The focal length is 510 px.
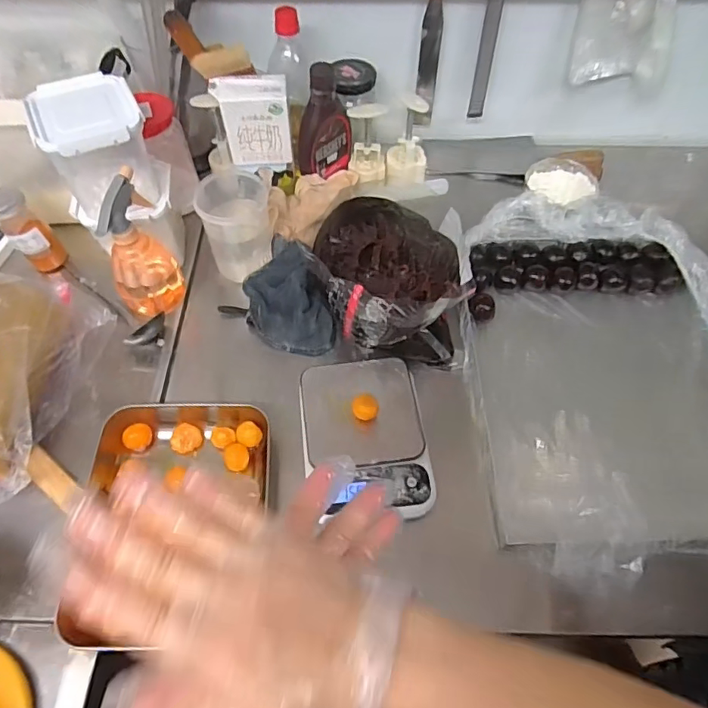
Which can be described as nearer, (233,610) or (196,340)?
(233,610)

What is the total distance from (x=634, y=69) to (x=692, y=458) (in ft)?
1.953

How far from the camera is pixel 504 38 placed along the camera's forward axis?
77.3cm

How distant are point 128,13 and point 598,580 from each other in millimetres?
932

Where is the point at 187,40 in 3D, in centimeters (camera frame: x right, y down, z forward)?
(-22.2, -41.9, 67.6)

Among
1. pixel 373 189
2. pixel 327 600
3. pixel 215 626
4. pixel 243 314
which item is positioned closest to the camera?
pixel 215 626

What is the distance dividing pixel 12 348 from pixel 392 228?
0.488 m

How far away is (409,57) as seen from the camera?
78.9cm

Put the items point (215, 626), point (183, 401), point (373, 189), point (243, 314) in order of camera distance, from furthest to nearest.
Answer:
point (373, 189) > point (243, 314) > point (183, 401) > point (215, 626)

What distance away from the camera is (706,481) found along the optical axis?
601mm

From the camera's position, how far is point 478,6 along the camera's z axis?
71.6 cm

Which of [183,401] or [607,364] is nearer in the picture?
[183,401]

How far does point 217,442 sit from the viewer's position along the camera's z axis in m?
0.608

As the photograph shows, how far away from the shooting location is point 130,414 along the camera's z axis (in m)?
0.628

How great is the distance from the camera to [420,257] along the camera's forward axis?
65.7cm

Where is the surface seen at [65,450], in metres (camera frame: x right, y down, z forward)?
(-0.354, 0.118, 0.622)

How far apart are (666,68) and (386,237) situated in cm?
54.1

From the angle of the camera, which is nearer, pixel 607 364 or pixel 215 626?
pixel 215 626

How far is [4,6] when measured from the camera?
0.703 m

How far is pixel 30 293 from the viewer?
64.5cm

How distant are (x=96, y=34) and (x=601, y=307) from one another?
84.3cm

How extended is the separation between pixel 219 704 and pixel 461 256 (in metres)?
0.560

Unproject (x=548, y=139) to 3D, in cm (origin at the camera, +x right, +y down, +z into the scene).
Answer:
(35.2, -38.9, 91.9)
